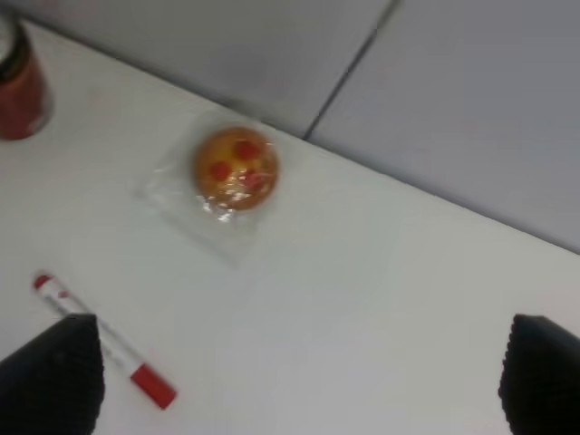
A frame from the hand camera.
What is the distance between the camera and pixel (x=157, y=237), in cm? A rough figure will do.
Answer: 47 cm
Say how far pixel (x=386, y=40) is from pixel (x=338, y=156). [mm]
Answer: 174 mm
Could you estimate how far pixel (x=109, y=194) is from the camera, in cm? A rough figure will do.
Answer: 47 cm
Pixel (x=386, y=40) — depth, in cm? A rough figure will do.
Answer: 36 cm
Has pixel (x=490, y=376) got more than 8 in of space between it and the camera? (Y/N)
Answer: Y
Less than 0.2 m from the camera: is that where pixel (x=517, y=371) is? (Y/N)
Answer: Y
